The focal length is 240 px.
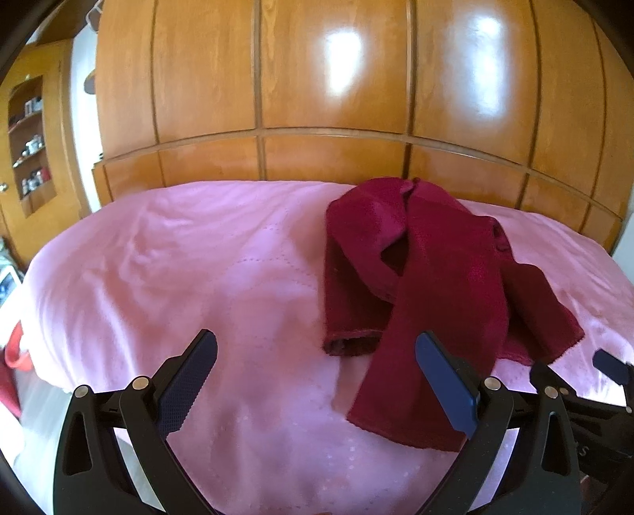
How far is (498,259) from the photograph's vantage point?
10.89 inches

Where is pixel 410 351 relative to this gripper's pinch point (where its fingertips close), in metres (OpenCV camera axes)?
(0.071, 0.032, 0.039)

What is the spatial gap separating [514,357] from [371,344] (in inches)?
6.66

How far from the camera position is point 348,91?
19.75 inches

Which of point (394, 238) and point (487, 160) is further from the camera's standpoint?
point (487, 160)

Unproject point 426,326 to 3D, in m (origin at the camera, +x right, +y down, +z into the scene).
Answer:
(0.085, 0.049, 0.176)

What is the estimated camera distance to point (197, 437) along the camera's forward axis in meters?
0.146

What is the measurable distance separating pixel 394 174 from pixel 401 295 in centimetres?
52.0

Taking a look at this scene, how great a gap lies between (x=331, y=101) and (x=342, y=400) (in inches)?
24.72

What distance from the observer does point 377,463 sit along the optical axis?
134mm

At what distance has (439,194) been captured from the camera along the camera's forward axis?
485mm

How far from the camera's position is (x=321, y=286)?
0.297 m

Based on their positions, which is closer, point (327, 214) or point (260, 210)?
point (327, 214)

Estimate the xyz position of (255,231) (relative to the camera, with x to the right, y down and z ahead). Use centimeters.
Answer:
(-10.7, -5.7, 40.8)

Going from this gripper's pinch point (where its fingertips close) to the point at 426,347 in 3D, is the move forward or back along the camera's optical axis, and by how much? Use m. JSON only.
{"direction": "back", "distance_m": 0.033}

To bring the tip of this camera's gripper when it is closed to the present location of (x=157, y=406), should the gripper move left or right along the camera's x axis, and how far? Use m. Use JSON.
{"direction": "left", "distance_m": 0.051}

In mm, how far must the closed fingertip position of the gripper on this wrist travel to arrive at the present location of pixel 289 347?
108

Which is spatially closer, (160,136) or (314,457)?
(314,457)

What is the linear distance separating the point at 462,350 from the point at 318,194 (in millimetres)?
446

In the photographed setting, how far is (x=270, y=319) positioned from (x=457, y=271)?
201mm

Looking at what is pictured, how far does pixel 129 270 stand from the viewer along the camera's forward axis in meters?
0.319

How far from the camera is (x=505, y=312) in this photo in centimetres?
18.5

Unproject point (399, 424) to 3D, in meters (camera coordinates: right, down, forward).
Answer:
(0.059, 0.116, 0.142)

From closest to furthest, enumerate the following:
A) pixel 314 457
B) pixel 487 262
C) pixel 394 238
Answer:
1. pixel 314 457
2. pixel 487 262
3. pixel 394 238

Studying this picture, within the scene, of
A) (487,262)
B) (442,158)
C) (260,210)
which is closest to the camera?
(487,262)

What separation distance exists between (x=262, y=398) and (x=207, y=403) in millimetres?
50

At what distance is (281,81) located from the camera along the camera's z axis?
50.3 cm
